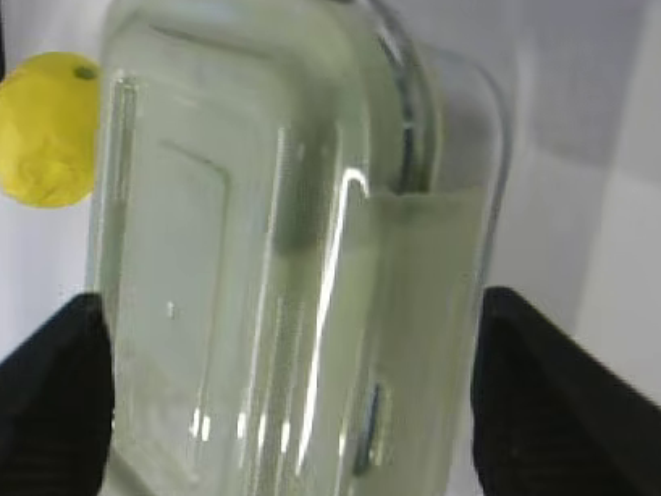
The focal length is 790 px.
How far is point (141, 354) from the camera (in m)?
0.196
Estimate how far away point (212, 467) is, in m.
0.171
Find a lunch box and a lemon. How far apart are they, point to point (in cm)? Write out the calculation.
Lunch box: pixel (277, 272), depth: about 15.3 cm
Lemon: pixel (42, 131), depth: about 28.5 cm
Gap in the image plane: about 9.4 cm
Depth gap = 28.5 - 15.3 = 13.2 cm
Straight-line distance = sqrt(gap in the image plane^2 + depth gap^2) = sqrt(9.4^2 + 13.2^2) = 16.2 cm
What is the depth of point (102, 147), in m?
0.202
